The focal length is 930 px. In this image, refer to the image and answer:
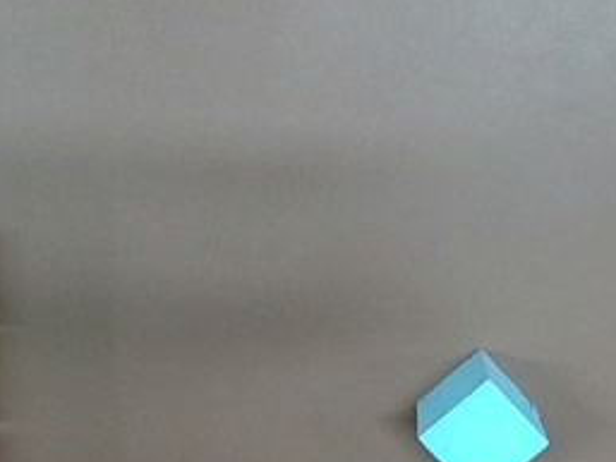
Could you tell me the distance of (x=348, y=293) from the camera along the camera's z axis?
0.62 m

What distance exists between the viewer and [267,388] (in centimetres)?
63.8

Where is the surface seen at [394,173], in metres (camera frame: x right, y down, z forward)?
(0.057, -0.037, 0.602)

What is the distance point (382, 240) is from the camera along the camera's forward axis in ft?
2.00

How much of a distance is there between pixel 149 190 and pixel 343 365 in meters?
0.17

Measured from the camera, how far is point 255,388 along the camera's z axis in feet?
2.10

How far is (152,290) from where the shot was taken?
25.03 inches

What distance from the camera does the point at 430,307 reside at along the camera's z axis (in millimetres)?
615

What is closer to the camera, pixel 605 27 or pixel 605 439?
pixel 605 27

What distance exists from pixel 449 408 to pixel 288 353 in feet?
0.39

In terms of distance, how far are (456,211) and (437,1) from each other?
5.33 inches

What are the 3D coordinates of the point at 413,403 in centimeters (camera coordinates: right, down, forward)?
(7.3, 11.7, 62.8)

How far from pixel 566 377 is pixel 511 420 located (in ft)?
0.25

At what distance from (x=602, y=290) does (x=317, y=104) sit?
224 mm

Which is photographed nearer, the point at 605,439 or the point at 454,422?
the point at 454,422

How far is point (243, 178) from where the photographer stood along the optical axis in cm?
61.4

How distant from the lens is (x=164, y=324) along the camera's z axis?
639 mm

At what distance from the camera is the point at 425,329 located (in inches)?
24.33

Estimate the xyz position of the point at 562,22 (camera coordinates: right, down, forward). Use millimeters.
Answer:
(161, -133, 571)

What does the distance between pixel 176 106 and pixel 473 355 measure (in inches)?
9.92
